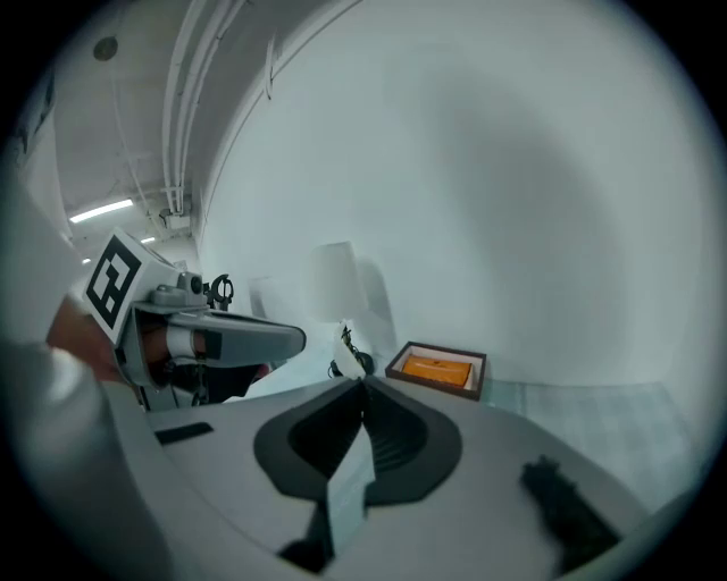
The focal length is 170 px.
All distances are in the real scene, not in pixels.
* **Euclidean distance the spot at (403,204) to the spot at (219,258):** 231.1cm
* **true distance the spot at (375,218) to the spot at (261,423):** 45.0cm
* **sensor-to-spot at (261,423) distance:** 4.7cm
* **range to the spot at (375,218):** 42.6cm
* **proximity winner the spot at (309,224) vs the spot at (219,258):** the spot at (309,224)
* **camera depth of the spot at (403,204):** 37.3cm
